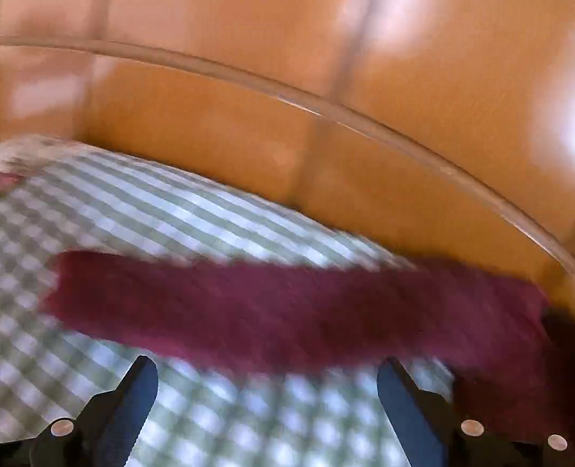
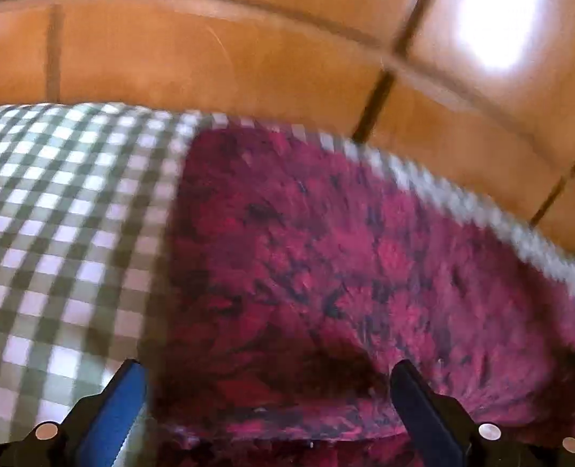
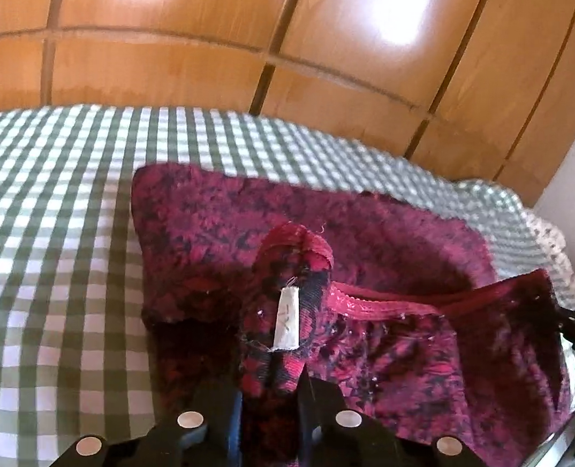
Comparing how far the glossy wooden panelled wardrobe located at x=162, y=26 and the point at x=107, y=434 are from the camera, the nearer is the point at x=107, y=434.
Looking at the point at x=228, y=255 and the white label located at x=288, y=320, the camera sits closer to the white label located at x=288, y=320.
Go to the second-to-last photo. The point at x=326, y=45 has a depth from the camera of 0.323 m.
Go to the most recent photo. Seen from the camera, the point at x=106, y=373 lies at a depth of 0.167 m.
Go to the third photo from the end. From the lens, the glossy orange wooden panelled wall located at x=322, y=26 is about 0.329 m away.
